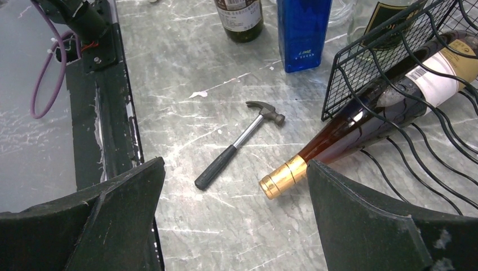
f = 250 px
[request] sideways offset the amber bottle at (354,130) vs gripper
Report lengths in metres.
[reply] Right: 0.14 metres.
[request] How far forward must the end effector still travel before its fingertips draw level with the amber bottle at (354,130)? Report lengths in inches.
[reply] 5 inches.
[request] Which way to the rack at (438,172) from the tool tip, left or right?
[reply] Right.
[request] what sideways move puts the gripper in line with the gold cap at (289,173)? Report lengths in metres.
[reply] Right: 0.06 metres.
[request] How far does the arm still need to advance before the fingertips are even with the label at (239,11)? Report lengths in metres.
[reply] 0.31 metres.
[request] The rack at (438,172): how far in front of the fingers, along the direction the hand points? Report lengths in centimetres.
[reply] 9 centimetres.
